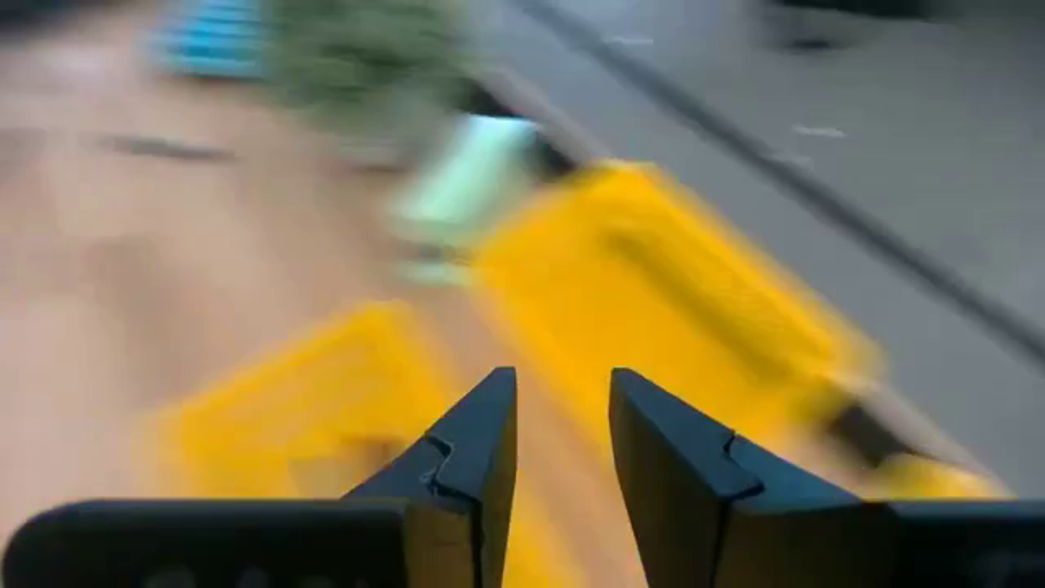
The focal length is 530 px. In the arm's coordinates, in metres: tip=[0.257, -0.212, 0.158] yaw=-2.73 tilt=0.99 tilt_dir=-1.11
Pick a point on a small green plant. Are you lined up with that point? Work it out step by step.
Small green plant: at (356, 49)
Spot straight below the gripper: (565, 549)
Gap right in the image ≈ -0.103 m
Gap up in the image ≈ 0.224 m
Image right, in the arm's axes = (cos(yaw), sin(yaw)) = (cos(-2.73), sin(-2.73)) = (-0.916, -0.400)
Image up, in the arm's axes = (-sin(yaw), cos(yaw)) = (0.400, -0.916)
Move = gap right × image right + gap up × image up = -0.103 × (-0.916, -0.400) + 0.224 × (0.400, -0.916) = (0.184, -0.164) m
Target = tip + move = (0.257, -0.212) + (0.184, -0.164) = (0.441, -0.376) m
Length of the move = √(0.184² + (-0.164)²) = 0.246 m
Lined up (within 0.02 m)? 0.246 ≥ 0.02, so no
